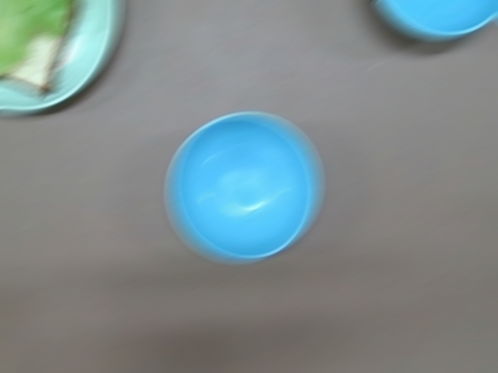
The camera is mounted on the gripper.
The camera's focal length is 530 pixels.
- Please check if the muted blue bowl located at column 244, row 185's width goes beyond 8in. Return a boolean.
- false
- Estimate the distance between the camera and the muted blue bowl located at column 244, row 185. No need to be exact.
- around 21in
